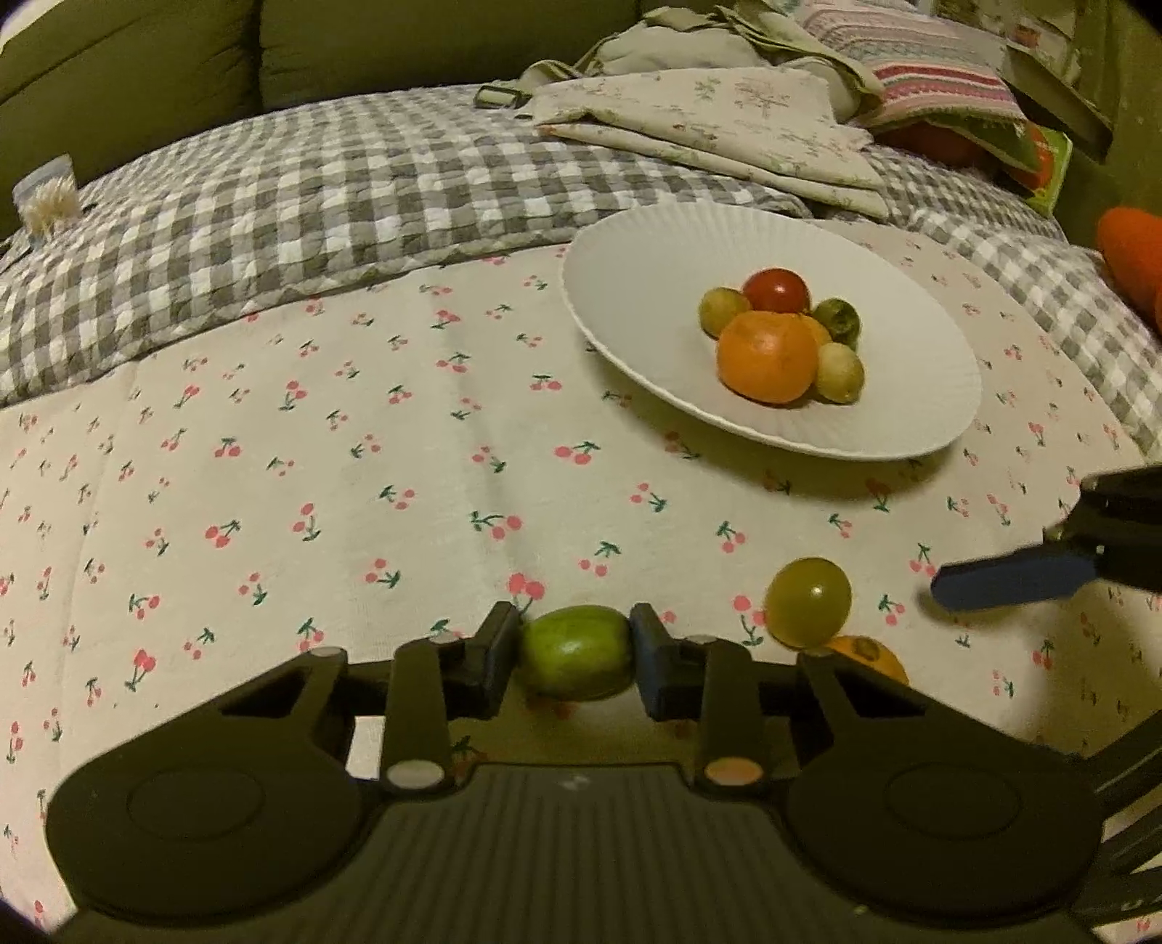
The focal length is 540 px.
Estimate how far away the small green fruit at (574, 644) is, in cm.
15.2
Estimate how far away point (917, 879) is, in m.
0.035
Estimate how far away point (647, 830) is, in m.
0.049
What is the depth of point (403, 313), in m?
0.268
